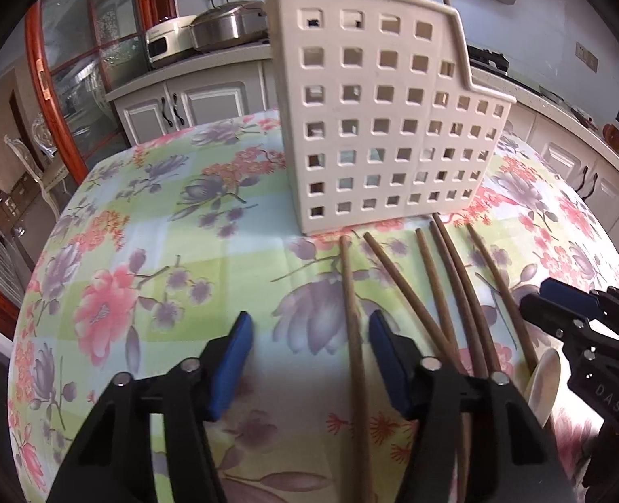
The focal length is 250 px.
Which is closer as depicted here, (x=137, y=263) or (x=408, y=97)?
(x=408, y=97)

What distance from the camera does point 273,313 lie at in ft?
0.444

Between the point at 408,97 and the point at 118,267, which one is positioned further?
the point at 118,267

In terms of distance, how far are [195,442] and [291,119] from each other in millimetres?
122

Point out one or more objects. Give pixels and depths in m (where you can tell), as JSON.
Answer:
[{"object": "wood-framed glass door", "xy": [70, 89]}, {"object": "cream perforated utensil basket", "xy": [388, 118], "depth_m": 0.107}, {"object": "pale spoon", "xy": [545, 385]}]

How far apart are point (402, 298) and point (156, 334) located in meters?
0.150

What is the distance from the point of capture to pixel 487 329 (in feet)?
0.372

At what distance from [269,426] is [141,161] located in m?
0.348

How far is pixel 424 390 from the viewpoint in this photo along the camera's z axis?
0.066 metres

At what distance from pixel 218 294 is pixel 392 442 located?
12.8cm

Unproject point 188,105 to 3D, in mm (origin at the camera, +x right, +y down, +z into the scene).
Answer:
(-408, -495, 666)

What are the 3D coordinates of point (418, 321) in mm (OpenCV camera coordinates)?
(61, 39, 127)

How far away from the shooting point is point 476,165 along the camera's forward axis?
13.8 centimetres

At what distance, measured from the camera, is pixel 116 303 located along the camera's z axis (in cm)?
13.9

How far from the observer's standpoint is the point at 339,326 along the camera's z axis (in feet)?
0.423

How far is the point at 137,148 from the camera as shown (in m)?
0.308

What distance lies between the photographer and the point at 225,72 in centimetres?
55.4

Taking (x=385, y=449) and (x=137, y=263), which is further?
(x=137, y=263)
